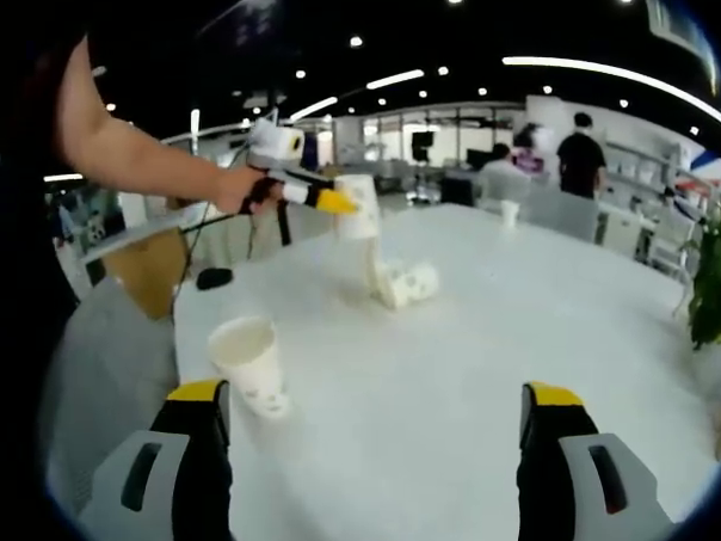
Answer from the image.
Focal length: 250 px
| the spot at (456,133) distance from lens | 509 cm |
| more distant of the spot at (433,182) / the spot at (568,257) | the spot at (433,182) |
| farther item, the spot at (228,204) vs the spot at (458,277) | the spot at (458,277) |
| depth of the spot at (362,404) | 25 cm |
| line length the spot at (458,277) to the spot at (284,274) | 38 cm |
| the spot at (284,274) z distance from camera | 56 cm |
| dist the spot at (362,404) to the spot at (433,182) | 590 cm |
